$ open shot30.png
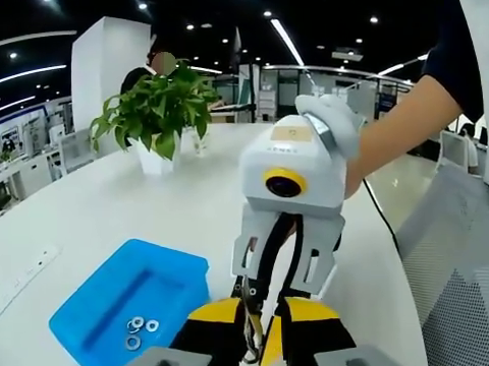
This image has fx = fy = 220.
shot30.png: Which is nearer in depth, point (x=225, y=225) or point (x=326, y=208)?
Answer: point (x=326, y=208)
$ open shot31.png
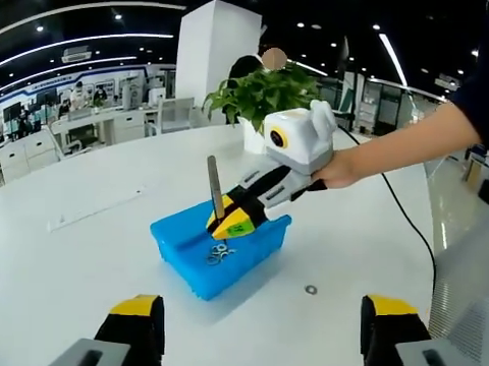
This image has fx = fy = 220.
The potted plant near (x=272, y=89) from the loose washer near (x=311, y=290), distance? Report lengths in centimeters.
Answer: ~55.1 cm
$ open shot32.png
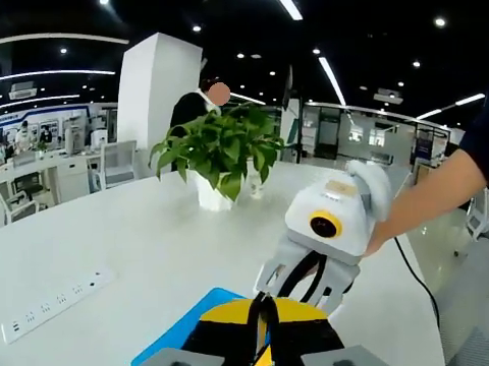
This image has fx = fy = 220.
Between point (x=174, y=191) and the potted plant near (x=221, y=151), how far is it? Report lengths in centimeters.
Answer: ~40.3 cm
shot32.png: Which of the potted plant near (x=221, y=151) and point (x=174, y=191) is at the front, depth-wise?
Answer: the potted plant near (x=221, y=151)
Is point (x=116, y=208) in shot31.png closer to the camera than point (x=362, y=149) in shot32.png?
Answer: yes
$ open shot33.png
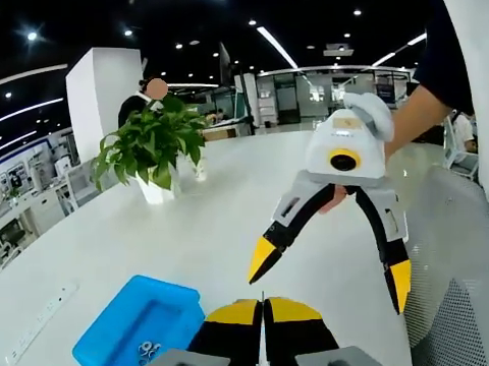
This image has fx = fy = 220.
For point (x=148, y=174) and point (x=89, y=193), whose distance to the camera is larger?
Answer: point (x=89, y=193)
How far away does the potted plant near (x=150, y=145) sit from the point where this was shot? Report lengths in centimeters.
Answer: ~49.6 cm
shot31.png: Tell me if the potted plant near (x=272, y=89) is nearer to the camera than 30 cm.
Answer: no
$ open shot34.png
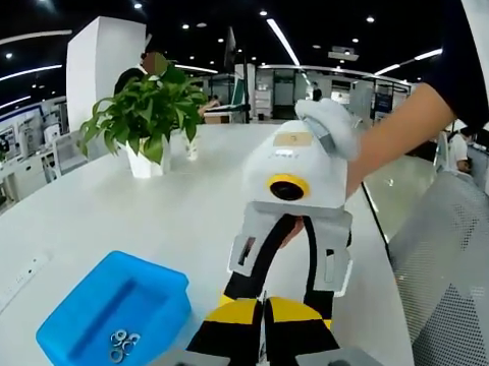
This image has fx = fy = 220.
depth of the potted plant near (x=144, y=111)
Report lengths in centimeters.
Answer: ~45.1 cm
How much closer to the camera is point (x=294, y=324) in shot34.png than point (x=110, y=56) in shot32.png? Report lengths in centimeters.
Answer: 309.6 cm
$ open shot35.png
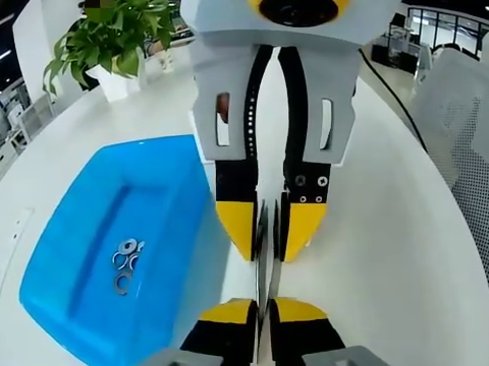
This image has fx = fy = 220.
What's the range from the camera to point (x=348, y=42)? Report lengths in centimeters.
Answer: ~6.7 cm
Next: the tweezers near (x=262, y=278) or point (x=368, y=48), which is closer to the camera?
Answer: the tweezers near (x=262, y=278)
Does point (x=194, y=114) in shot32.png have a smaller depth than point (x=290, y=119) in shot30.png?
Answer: no
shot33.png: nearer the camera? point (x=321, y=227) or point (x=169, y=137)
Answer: point (x=321, y=227)
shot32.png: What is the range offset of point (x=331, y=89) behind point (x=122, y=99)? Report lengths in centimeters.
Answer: ~195.5 cm
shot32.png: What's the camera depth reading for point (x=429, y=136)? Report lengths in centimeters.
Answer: ~425.6 cm
